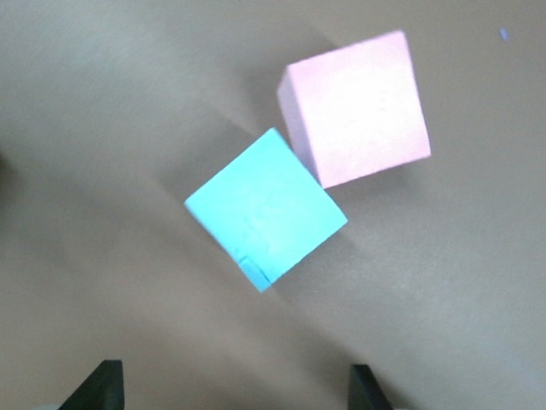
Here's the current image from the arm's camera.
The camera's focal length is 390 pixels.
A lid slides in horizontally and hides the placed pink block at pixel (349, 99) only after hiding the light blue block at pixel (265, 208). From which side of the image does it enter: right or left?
left
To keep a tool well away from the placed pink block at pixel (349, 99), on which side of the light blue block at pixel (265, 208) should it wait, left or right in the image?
left
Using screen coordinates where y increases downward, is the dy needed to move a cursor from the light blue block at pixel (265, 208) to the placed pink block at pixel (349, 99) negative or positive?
negative
